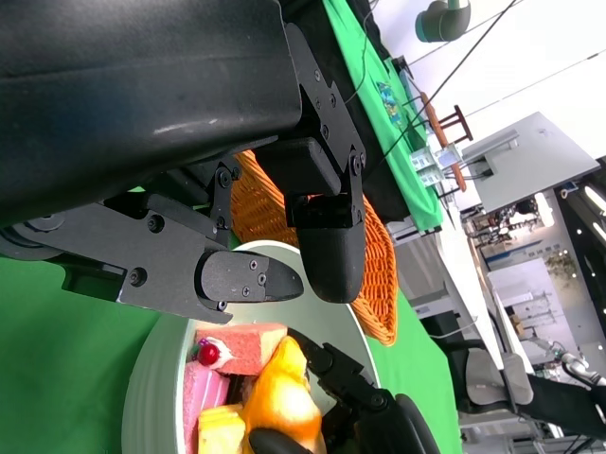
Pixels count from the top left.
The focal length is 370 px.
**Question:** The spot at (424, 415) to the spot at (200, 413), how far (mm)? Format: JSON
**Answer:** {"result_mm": 496}

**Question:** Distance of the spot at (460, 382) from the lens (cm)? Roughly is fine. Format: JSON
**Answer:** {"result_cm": 176}

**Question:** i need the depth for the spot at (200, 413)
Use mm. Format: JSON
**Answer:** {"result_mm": 237}

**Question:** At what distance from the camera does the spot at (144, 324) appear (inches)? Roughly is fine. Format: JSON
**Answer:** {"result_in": 10}

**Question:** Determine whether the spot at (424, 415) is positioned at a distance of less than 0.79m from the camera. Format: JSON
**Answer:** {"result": true}

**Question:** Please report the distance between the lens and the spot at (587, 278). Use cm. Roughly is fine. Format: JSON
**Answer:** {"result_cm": 488}

